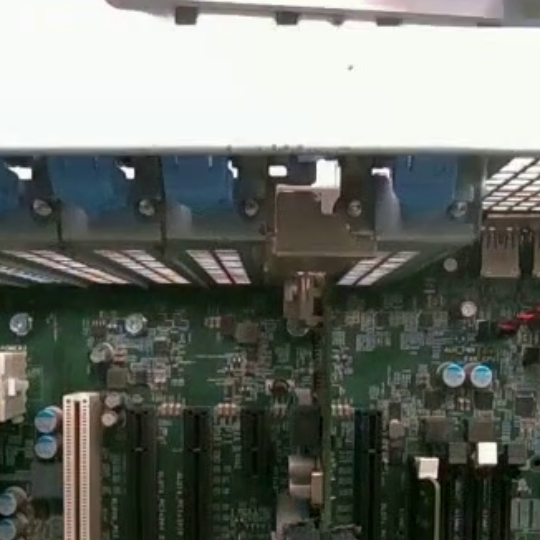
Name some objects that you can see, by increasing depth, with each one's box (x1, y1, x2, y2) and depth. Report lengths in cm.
1. blue silver capacitor: [33, 406, 63, 434]; 23.0 cm
2. blue silver capacitor: [33, 434, 60, 460]; 23.0 cm
3. blue silver capacitor: [437, 363, 465, 389]; 23.1 cm
4. blue silver capacitor: [464, 363, 494, 389]; 23.1 cm
5. black memory slot: [240, 407, 272, 492]; 23.3 cm

